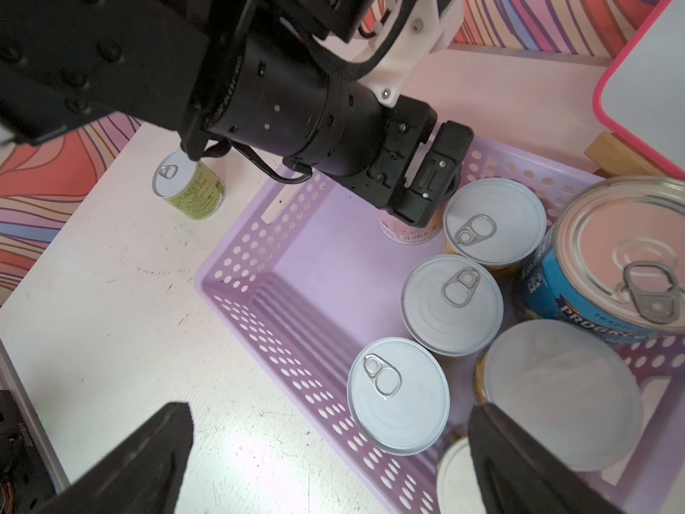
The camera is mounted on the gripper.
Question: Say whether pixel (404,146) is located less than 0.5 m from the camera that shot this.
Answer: yes

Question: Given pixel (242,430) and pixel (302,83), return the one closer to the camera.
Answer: pixel (302,83)

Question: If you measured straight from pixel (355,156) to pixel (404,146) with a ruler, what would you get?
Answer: 0.034 m

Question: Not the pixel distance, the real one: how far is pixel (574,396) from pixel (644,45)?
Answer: 0.248 m

